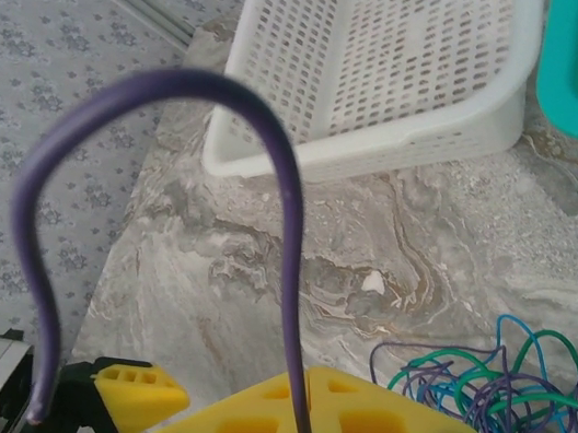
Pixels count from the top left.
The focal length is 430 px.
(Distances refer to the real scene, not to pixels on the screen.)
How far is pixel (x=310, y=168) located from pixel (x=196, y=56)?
approximately 0.505 m
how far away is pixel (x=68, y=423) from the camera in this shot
approximately 0.279 m
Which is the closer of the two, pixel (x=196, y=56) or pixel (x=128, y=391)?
pixel (x=128, y=391)
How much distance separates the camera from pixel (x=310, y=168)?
approximately 0.352 m
